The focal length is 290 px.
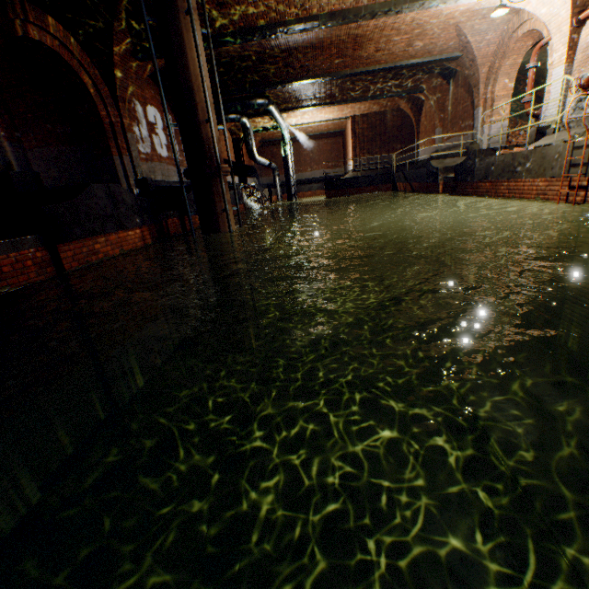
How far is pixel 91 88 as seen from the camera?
913 centimetres

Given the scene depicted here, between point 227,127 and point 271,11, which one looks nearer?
point 271,11

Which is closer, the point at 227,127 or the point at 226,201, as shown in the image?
the point at 226,201

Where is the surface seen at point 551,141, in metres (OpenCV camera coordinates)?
(7.51, -4.47, 8.59)

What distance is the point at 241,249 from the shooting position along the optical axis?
1590 centimetres

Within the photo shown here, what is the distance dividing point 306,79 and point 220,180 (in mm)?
9314

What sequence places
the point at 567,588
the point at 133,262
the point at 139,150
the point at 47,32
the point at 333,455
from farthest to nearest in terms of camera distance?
the point at 139,150 → the point at 47,32 → the point at 133,262 → the point at 333,455 → the point at 567,588

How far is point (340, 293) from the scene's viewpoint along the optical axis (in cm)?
1469

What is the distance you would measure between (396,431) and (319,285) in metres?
10.3

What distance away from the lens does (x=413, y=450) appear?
5.82 metres

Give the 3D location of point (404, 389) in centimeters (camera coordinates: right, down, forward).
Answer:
(271, 234, 725)

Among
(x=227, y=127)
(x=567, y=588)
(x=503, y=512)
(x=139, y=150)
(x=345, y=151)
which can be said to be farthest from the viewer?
(x=345, y=151)

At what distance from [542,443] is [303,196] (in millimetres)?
30038

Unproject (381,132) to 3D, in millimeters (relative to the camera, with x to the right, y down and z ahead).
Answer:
(6640, -12331, 22484)

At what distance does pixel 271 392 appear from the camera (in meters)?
7.71

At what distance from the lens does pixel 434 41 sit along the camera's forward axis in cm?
1182

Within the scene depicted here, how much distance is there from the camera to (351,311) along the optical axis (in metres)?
12.0

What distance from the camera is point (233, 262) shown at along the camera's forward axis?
8.59 metres

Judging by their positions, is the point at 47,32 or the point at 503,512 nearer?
the point at 503,512

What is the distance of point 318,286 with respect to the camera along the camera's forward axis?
15.9 metres

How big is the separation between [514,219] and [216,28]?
10265 millimetres

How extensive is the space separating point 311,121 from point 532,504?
81.0 feet

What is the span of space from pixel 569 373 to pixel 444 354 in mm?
2601
